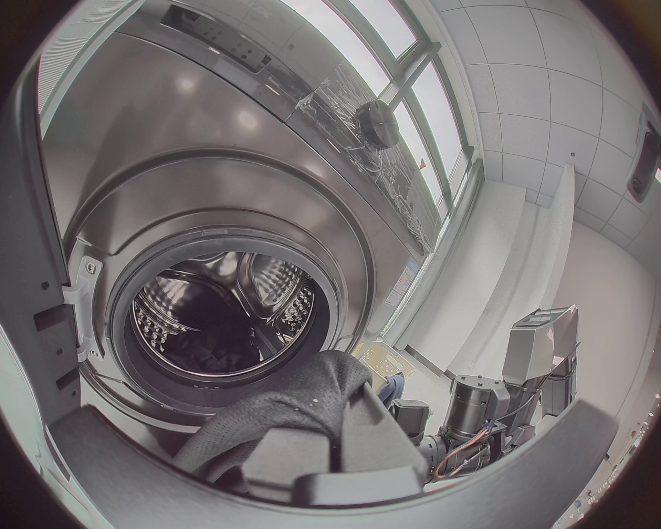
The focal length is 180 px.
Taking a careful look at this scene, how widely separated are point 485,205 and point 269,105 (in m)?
2.920

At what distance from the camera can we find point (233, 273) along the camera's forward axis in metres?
0.434

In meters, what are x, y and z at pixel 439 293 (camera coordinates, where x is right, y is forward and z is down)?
(1.373, 2.004, 0.382)

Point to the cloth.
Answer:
[288,407]

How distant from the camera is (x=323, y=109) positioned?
5.24 inches

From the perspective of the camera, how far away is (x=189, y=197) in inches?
4.69

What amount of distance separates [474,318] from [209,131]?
2.503m

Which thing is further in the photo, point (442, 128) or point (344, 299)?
point (442, 128)

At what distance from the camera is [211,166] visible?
118 millimetres

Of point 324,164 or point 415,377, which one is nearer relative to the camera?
point 324,164

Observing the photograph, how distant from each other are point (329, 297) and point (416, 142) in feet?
5.501

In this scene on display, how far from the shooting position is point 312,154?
154 mm

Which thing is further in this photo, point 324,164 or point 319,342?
point 319,342

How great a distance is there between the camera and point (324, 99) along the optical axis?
128mm

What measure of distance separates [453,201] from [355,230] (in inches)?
97.99

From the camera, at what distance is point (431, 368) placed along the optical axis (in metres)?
1.837

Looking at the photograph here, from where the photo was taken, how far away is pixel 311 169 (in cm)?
16.0

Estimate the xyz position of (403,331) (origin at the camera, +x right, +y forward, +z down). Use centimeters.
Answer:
(90.9, 203.0, 84.0)
